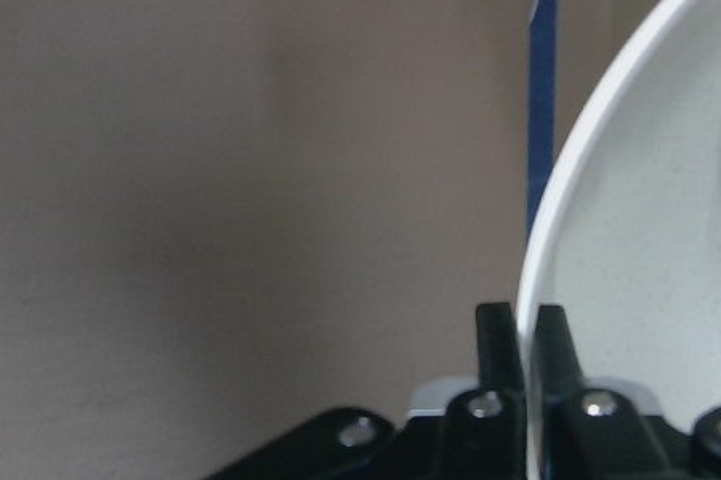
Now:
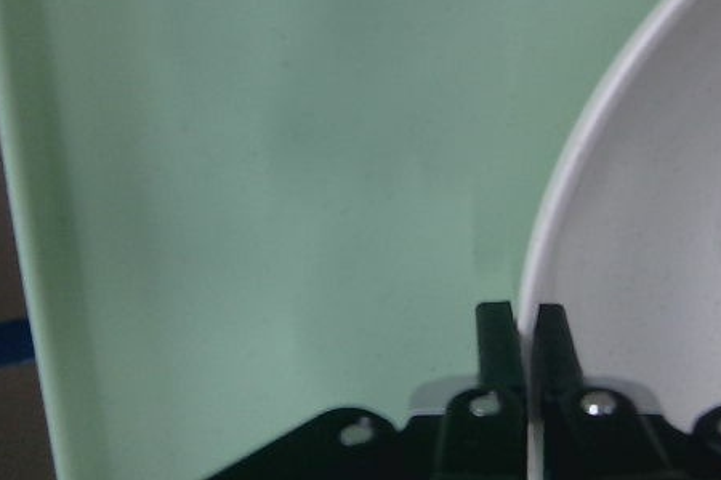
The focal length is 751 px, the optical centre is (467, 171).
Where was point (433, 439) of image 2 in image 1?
on the gripper
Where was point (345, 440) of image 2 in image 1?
on the gripper
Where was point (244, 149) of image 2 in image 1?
out of view
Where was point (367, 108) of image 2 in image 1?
out of view
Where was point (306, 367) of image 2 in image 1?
out of view
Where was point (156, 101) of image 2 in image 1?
out of view
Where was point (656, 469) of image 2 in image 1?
on the gripper
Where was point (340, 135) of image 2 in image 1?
out of view
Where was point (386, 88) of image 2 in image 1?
out of view
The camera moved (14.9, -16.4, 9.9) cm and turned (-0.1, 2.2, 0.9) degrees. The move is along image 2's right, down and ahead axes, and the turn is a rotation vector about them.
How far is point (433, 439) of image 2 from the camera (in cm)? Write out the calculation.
Same point in image 1: it moves with the camera, so can't triangulate
Estimated depth ≈ 11.2 cm
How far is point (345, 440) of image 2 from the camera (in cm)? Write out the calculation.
Same point in image 1: it moves with the camera, so can't triangulate
Estimated depth ≈ 10.6 cm
